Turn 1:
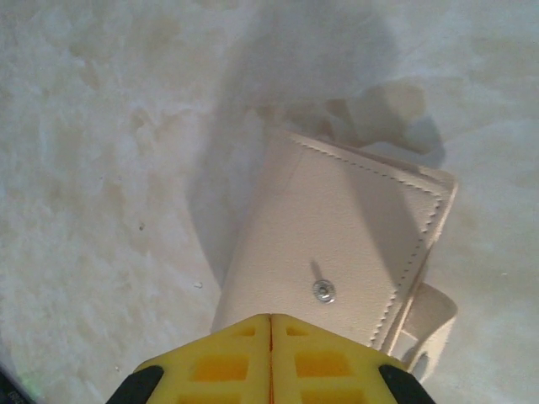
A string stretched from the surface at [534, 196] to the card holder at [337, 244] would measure 2.6 inches.
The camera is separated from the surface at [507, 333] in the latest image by 4.5 inches.
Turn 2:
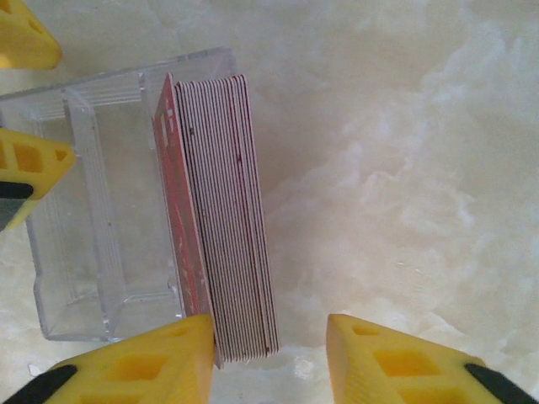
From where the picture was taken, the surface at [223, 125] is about 3.7 inches away.
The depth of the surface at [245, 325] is 3.9 inches.
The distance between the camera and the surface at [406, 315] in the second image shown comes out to 7.0 inches.
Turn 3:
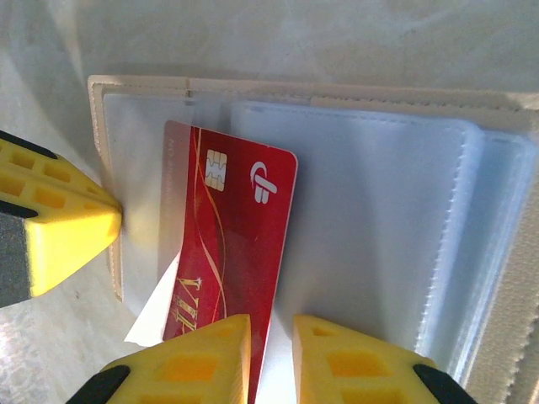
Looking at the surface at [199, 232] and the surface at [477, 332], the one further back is the surface at [199, 232].
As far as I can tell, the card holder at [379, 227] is 2.9 inches from the camera.
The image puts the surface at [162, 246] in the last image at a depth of 5.0 inches.
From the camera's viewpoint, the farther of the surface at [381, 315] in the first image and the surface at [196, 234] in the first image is the surface at [196, 234] in the first image.
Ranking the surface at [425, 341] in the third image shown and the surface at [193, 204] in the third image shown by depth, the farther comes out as the surface at [193, 204] in the third image shown.
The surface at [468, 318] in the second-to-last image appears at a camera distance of 7.0 inches.
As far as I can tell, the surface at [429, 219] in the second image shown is 6.8 inches from the camera.
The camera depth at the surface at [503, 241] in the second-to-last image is 6.7 inches.
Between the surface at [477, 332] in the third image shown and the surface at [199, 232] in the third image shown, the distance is 3.1 inches.
